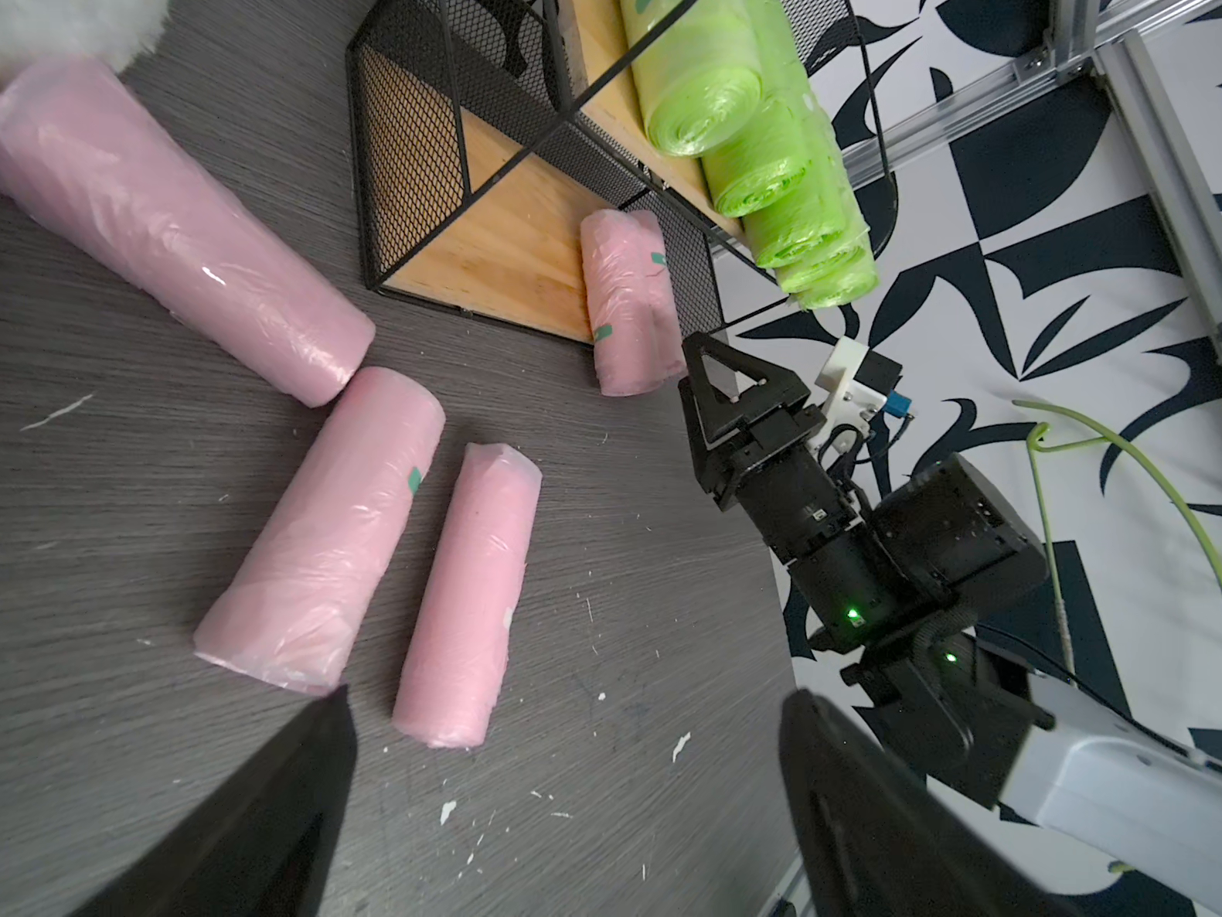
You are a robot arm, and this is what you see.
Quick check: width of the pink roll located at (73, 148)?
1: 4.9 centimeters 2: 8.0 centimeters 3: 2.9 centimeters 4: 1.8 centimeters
1
